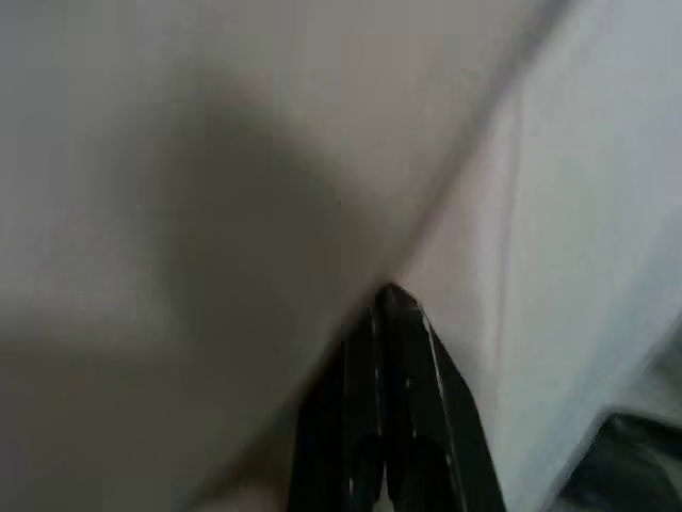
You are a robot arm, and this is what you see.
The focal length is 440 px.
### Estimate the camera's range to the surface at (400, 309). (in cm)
8 centimeters.

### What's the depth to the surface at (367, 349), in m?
0.08 meters.

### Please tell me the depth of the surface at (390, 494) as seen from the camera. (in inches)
3 inches.

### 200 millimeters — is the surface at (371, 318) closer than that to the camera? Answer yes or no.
Yes.

